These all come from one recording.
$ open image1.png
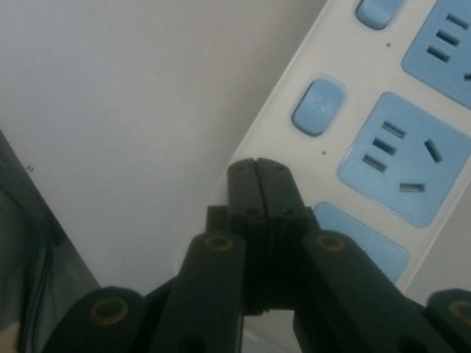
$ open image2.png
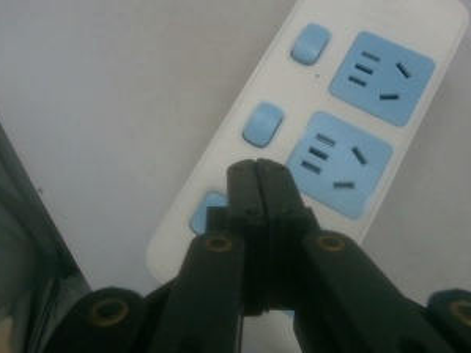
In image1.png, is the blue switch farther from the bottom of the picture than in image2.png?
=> no
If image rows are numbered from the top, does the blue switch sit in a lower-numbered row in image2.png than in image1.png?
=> yes
